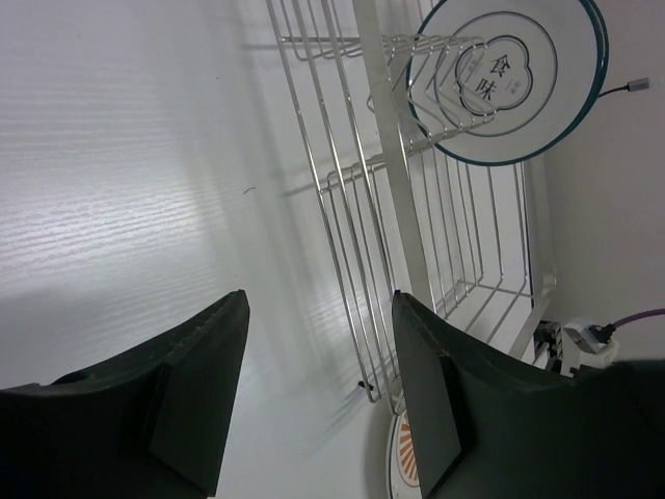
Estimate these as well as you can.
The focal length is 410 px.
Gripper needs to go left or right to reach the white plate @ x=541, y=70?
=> I'm going with right.
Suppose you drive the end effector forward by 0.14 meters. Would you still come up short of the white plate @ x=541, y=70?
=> yep
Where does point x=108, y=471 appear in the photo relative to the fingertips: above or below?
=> Point x=108, y=471 appears below the fingertips in the photo.
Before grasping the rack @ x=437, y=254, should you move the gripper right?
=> yep
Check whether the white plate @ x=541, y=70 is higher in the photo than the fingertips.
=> Yep.
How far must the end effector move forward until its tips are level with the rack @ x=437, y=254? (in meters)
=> Something like 0.233 meters.
